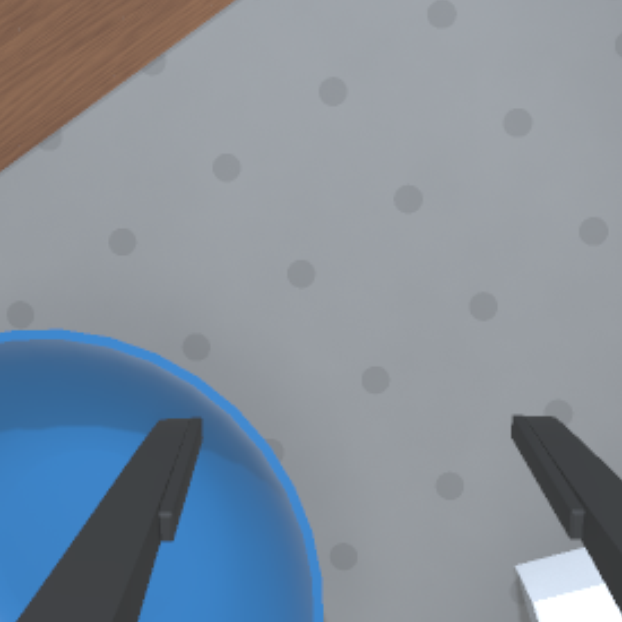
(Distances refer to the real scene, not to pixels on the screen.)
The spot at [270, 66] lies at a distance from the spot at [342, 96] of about 1 inch.
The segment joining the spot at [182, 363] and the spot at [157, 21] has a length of 31 inches.
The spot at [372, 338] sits 11 inches from the camera.
